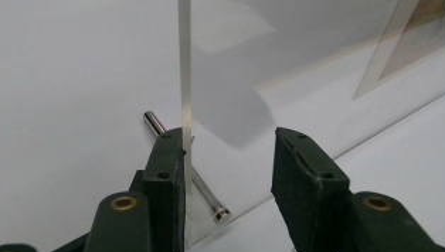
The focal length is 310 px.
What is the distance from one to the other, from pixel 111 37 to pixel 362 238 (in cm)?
18.5

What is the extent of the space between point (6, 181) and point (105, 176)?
43 mm

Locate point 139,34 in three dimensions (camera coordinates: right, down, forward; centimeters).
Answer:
(-5.6, -6.1, 20.4)

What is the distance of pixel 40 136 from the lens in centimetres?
14.5

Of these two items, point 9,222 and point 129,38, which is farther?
point 129,38

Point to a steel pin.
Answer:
(207,197)

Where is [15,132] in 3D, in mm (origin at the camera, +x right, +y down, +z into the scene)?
(-103, 3, 144)

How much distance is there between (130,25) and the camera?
0.21 m

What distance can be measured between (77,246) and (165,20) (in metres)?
0.18

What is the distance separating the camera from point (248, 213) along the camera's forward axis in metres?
0.13

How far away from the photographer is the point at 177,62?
0.20 meters

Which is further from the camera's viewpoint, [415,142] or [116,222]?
[415,142]

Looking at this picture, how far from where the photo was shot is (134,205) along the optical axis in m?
0.07

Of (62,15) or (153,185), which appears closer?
(153,185)

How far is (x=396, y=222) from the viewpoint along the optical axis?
2.60 inches

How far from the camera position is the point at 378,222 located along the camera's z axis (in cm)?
6.6

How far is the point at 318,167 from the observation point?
79 millimetres

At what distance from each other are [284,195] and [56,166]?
0.352 ft
